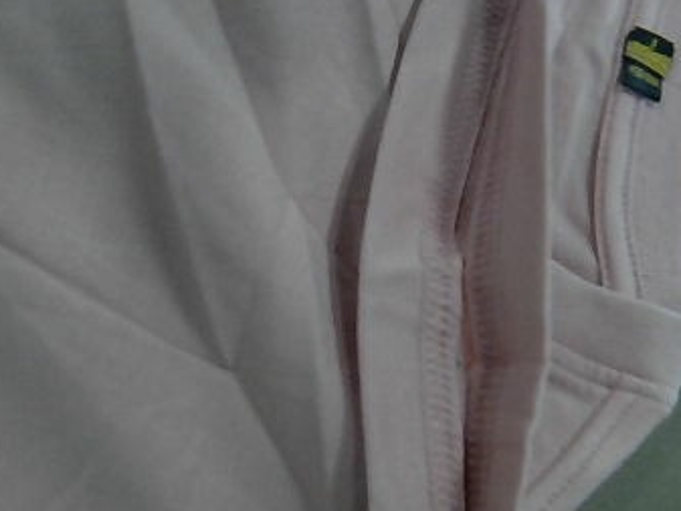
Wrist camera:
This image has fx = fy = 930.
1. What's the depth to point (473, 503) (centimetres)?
around 17.9 centimetres
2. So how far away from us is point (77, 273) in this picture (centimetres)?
around 18.0 centimetres
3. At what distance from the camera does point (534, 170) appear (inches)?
around 8.0 inches
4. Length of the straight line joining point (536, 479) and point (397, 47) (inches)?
around 3.8 inches
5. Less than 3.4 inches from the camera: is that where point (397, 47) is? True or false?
false
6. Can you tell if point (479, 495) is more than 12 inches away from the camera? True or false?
false
